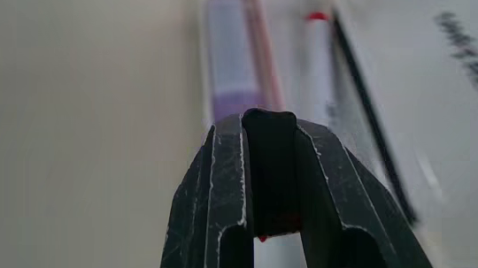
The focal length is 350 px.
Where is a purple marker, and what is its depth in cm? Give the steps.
Location: (235, 77)
Edge pixels: (208, 59), (253, 55)
Apparent span = √((253 - 208)² + (59 - 55)²) = 45 px
True span ≈ 2.6 cm
Distance from the camera = focal length × true span / apparent span = 350 × 2.6 / 45 = 20.2 cm
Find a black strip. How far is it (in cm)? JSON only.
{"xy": [394, 178], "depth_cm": 16.4}
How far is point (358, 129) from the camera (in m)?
0.183
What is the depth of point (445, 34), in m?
0.164
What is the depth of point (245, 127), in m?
0.088
